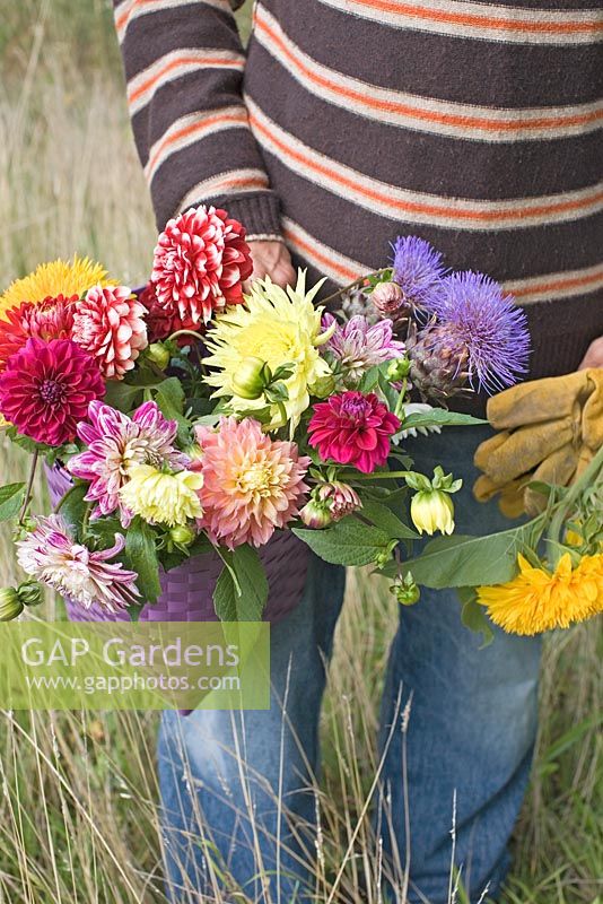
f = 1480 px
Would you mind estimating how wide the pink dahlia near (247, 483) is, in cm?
11.4 cm

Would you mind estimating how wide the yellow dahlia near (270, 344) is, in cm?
13.8 cm

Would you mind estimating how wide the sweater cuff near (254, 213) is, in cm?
7.5 cm

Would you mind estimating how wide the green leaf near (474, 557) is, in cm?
5.2 cm

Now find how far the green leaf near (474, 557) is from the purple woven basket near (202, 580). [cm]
31.5 cm

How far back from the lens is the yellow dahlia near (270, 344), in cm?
137.5 cm

